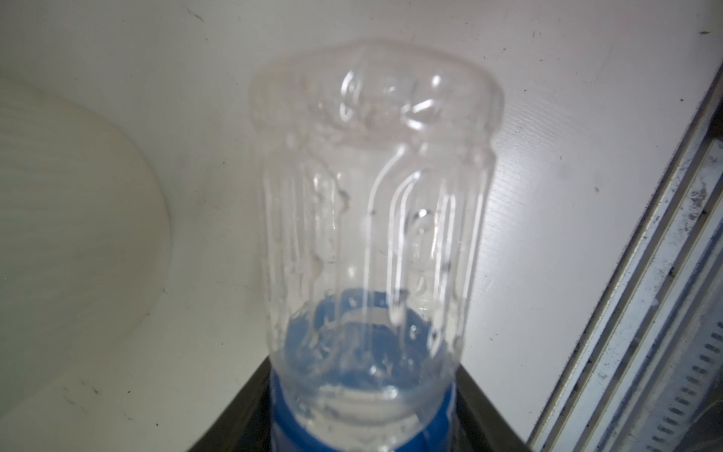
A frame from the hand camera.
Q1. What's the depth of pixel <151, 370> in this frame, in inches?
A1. Roughly 10 in.

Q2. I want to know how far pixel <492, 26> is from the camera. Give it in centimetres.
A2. About 21 cm from the camera.

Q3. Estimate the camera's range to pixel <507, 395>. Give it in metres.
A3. 0.25 m or so.

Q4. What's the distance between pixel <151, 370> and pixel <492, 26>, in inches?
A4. It's about 17 in.

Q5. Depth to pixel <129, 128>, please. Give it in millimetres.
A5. The camera is 225 mm from pixel <129, 128>.

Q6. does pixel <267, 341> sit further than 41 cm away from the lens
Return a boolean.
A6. false

